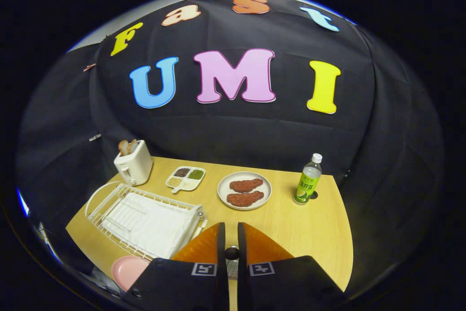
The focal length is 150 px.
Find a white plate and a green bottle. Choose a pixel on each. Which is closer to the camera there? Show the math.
White plate: at (240, 175), depth ≈ 59.3 cm
Green bottle: at (312, 169), depth ≈ 38.4 cm
Depths: 38.4 < 59.3
Closer to the camera: green bottle
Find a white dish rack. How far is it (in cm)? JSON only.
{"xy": [148, 221], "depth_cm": 40.2}
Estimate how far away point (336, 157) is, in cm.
68.5
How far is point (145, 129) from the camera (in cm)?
75.8
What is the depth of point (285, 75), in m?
0.48
